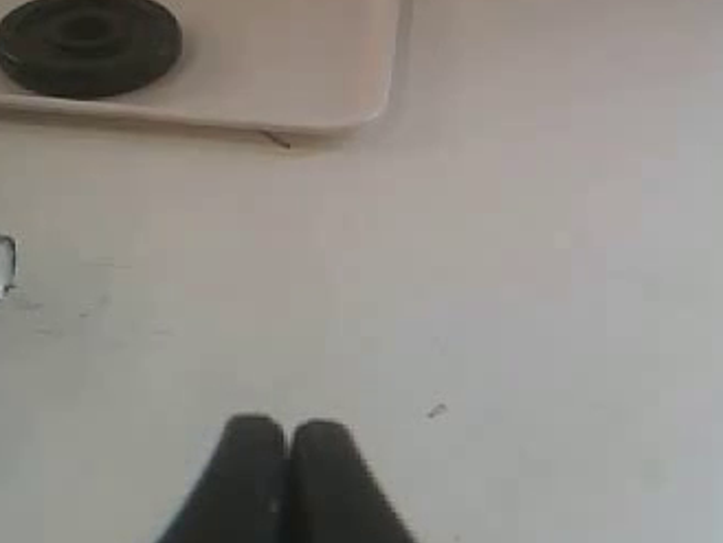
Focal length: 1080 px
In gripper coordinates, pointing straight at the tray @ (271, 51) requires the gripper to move down.
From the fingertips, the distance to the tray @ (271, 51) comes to 45 centimeters.
